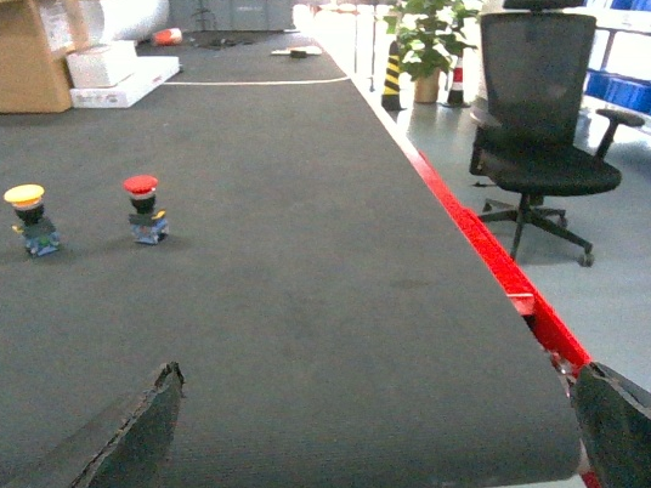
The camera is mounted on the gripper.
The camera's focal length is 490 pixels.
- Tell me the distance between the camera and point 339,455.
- 14.2 inches
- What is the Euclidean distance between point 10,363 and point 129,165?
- 20.7 inches
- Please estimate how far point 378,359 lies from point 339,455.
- 3.8 inches
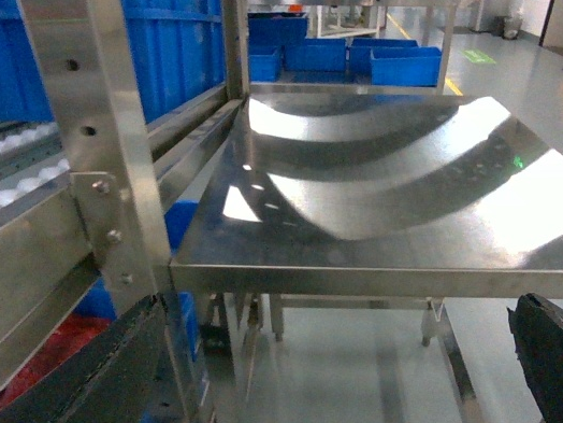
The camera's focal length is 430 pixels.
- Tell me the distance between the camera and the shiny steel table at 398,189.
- 22.8 inches
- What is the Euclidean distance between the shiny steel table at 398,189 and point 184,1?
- 21.1 inches
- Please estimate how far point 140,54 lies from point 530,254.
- 23.7 inches
